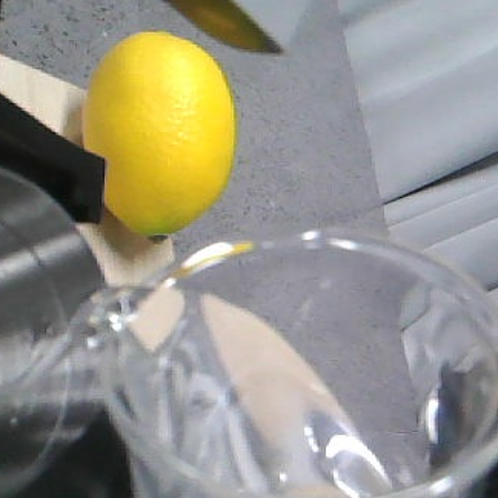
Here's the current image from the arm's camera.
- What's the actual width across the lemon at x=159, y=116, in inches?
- The breadth of the lemon at x=159, y=116 is about 2.4 inches.
